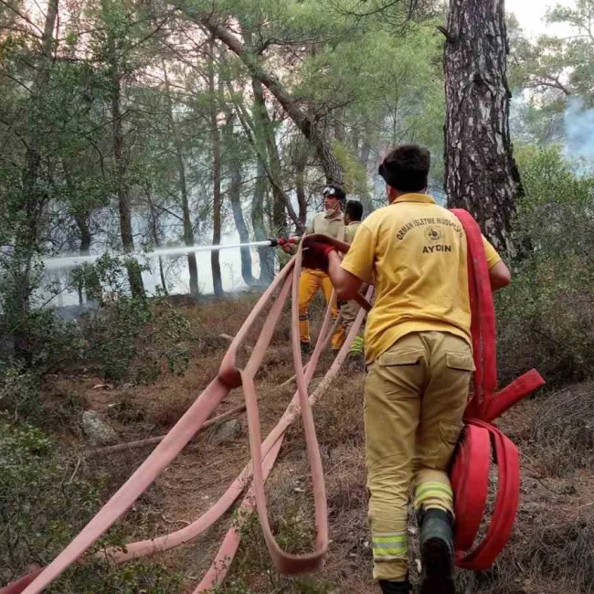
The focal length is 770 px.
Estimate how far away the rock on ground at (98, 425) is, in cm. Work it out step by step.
Endpoints: (83, 411), (113, 442)
True size ≈ 35.9 cm
Apparent size = √((113 - 83)² + (442 - 411)²) = 43 px
Depth = focal length · true size / apparent size = 770 · 35.9 / 43 = 642.9 cm
